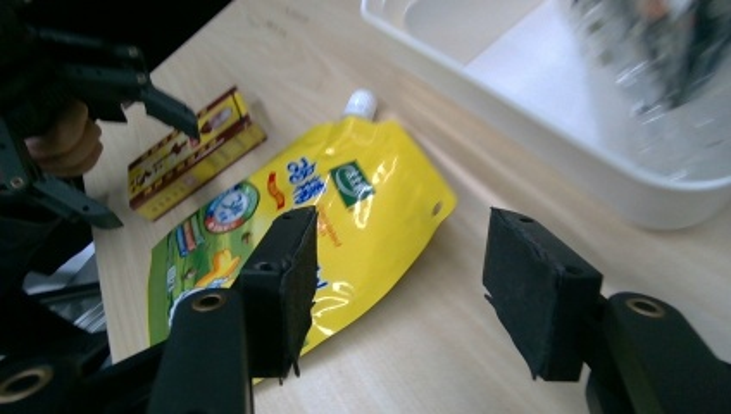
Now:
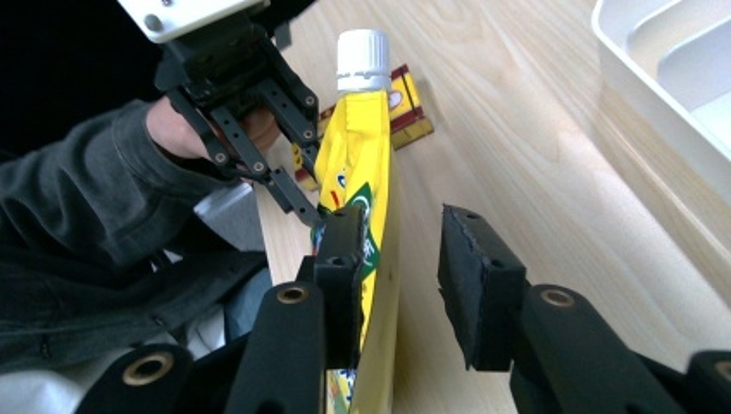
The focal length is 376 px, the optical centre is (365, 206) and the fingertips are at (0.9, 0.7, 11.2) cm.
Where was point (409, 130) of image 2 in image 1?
[241, 138]
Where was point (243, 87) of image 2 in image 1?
[34, 83]
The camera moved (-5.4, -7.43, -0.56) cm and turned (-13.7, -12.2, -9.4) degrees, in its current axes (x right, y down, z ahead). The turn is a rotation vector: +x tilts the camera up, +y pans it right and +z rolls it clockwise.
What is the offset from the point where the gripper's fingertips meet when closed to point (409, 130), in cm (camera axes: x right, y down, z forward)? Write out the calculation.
Same point in image 1: (241, 138)
Lens distortion: small
Without the rotation = (241, 138) rotated by (13.7, 12.2, 9.4) degrees = (339, 30)
Disparity in y = 30 - 130 = -100 px
Pixels from centre = 30 - 206 = -176 px
Depth = (focal length * move down - pixels from centre * move ahead) / disparity = (376 * (-7.43) - (-176) * (-0.56)) / (-100) = (-2793.68 - 98.56) / (-100) = -2892.24 / (-100) = 28.9 cm
Right of the camera = (x - centre x) * depth / focal length = (409 - 365) * 28.9 / 376 = 3.4 cm
Down from the camera = (y - centre y) * depth / focal length = (130 - 206) * 28.9 / 376 = -5.8 cm
Offset = (right, down, depth) - fingertips = (3.4, -5.8, 28.9) - (0.9, 0.7, 11.2) = (2.5, -6.5, 17.7) cm
Is that point where the fingertips would close? no
